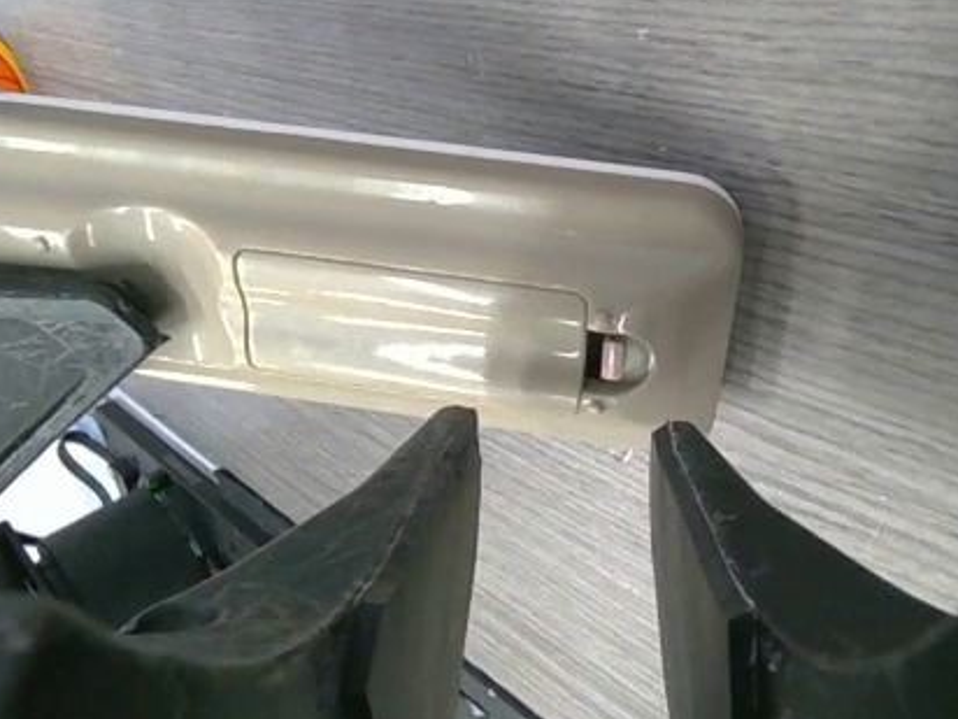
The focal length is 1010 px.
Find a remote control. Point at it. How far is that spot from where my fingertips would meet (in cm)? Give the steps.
Where the fingertips would meet: at (561, 438), depth ≈ 14.9 cm
Remote control: at (335, 264), depth ≈ 15.6 cm
Ahead = object depth - fingertip depth = 15.6 - 14.9 = 0.7 cm
Right of the fingertips ≈ -3.5 cm
Down from the fingertips ≈ -2.6 cm
Straight-line distance = √(ahead² + right² + down²) = √(0.7² + (-3.5)² + (-2.6)²) = 4.4 cm
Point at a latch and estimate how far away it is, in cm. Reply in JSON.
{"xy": [615, 359], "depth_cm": 15.9}
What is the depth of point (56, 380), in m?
0.165
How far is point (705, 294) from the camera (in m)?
0.151
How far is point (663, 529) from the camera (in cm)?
12.2
